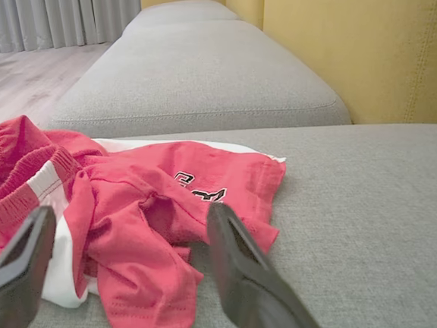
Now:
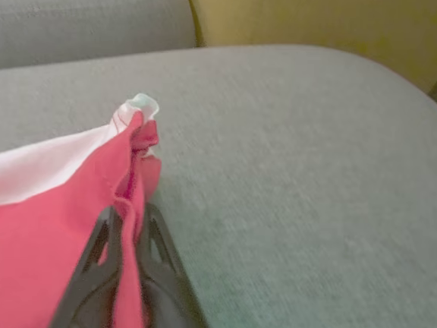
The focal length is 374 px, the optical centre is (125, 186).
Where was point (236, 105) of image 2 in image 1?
[416, 142]
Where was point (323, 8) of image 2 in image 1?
out of view
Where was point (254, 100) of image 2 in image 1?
[428, 141]
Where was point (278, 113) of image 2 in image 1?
out of view
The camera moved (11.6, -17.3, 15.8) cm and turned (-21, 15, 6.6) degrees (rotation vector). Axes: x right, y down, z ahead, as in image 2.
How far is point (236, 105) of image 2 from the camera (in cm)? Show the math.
Same point in image 1: (416, 142)
Lens distortion: too large to triangulate
Depth ≈ 25.7 cm
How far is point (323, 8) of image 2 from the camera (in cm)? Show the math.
Same point in image 1: out of view, so can't triangulate
Depth ≈ 36.4 cm
